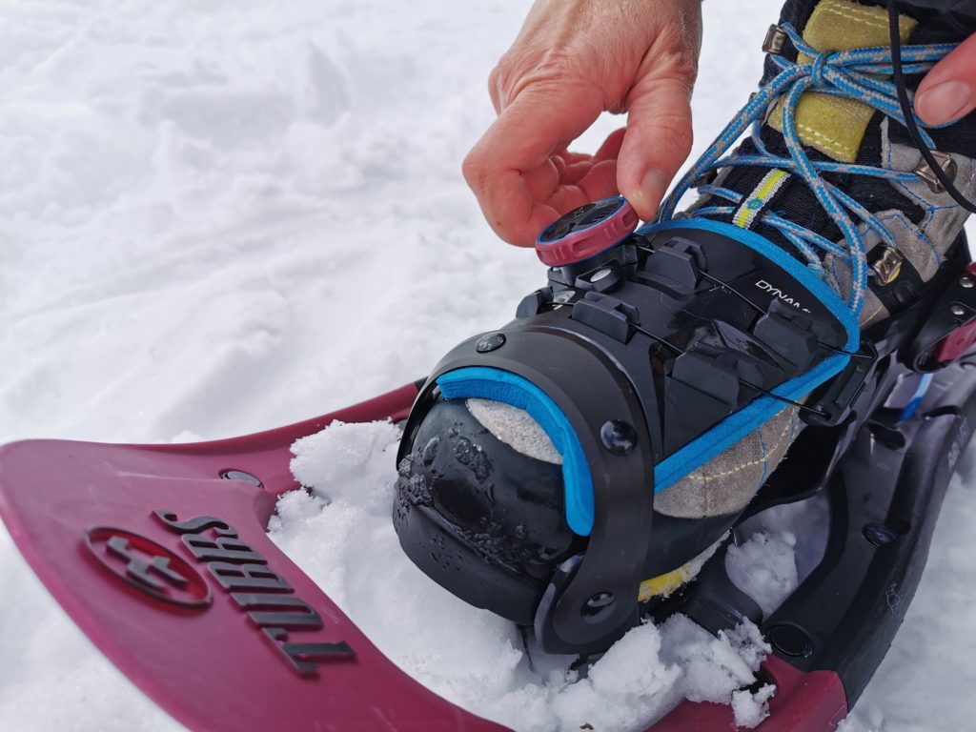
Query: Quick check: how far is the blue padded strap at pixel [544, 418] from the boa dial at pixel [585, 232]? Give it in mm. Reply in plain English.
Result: Measured in 3D, the distance from the blue padded strap at pixel [544, 418] to the boa dial at pixel [585, 232] is 85 millimeters.
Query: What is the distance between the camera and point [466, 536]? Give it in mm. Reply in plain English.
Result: The camera is separated from point [466, 536] by 460 millimeters.
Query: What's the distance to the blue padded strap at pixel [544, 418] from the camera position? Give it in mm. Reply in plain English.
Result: The distance between the lens and the blue padded strap at pixel [544, 418] is 452 millimeters.
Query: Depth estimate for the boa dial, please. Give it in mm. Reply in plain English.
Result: The distance from the camera to the boa dial is 496 millimeters.
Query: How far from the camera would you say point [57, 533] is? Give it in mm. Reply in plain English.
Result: The range from the camera to point [57, 533] is 423 millimeters.
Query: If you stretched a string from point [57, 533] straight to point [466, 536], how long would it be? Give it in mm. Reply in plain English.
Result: The direct distance between point [57, 533] and point [466, 536] works out to 140 millimeters.
